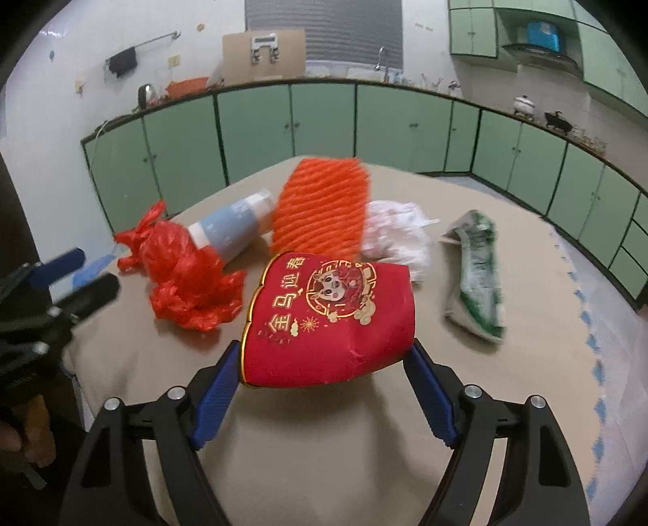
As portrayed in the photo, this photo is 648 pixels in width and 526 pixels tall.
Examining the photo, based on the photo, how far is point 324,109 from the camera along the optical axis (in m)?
1.288

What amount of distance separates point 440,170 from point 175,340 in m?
2.301

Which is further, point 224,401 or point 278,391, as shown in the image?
point 278,391

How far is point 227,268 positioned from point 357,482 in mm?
203

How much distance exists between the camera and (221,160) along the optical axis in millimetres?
1269

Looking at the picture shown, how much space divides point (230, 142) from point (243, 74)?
51.0 centimetres

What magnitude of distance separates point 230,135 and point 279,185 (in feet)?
3.763

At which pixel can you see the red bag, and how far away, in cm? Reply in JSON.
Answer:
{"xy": [186, 275], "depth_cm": 14.7}

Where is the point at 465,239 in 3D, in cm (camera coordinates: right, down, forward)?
(12.9, -3.2, 19.9)

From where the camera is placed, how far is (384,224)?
0.724 feet

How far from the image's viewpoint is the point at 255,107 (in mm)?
1146

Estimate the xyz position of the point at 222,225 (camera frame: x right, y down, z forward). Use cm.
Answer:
(-8.3, -4.0, 18.8)

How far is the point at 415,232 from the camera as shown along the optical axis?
0.206 metres

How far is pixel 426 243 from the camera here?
20.5 cm

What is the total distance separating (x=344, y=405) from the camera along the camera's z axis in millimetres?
129

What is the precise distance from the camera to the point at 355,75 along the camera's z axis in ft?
5.208

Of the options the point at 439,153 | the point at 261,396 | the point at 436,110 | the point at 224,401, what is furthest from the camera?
the point at 439,153

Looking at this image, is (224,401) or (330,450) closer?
(224,401)
